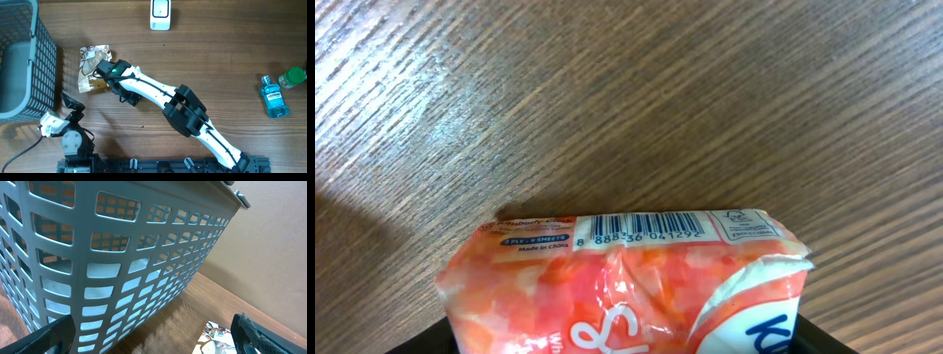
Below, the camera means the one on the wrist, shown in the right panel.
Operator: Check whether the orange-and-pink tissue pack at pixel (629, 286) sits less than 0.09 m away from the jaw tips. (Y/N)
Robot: Y
